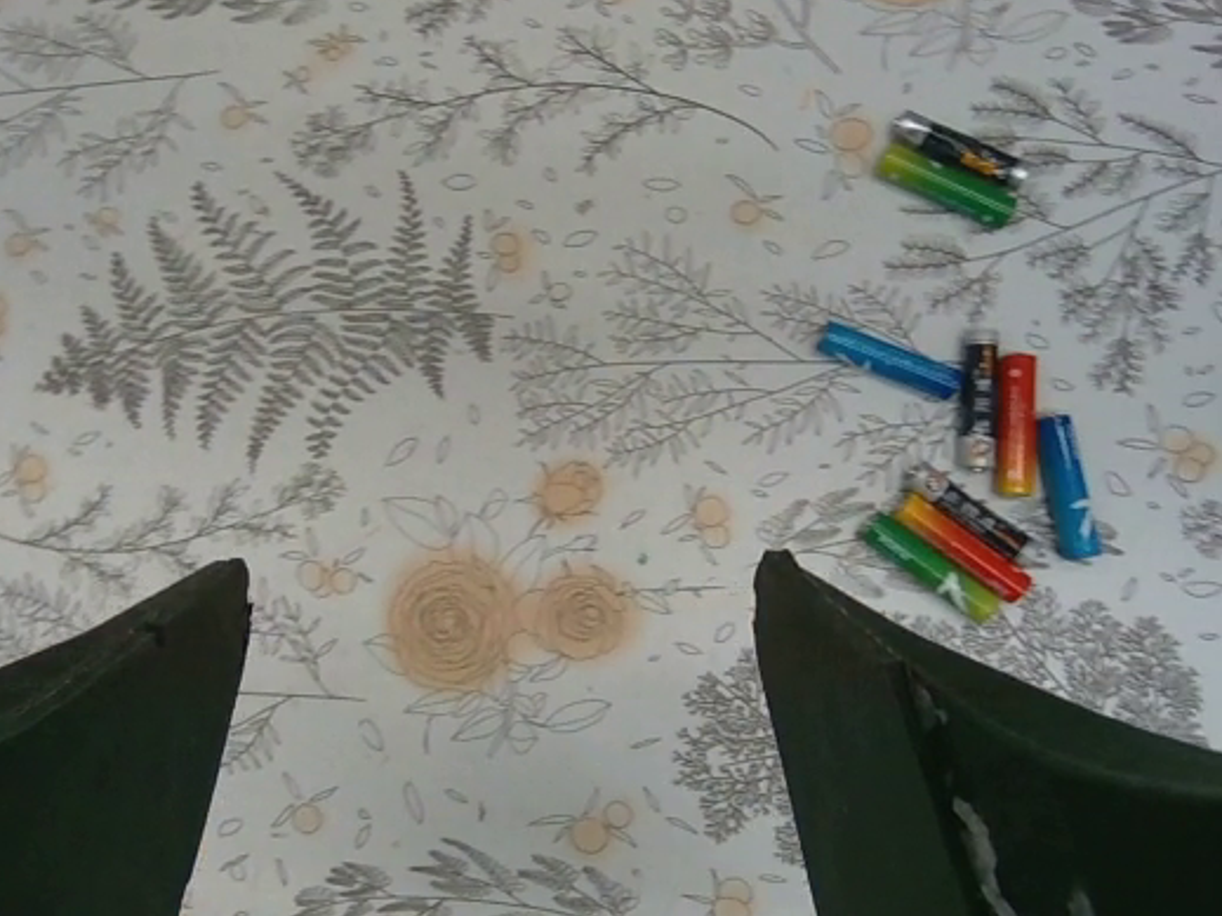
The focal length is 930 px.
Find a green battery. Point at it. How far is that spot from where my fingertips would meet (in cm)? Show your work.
Where the fingertips would meet: pixel (500, 584), depth ~ 14.9 cm
Green battery: pixel (957, 189), depth ~ 28.4 cm
Ahead = object depth - fingertip depth = 28.4 - 14.9 = 13.5 cm
Right of the fingertips ~ 14.0 cm
Down from the fingertips ~ -10.4 cm
Distance = sqrt(ahead**2 + right**2 + down**2) = sqrt(13.5**2 + 14.0**2 + (-10.4)**2) = 22.1 cm
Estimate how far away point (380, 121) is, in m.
0.313
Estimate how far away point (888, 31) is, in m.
0.299
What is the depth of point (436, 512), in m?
0.298
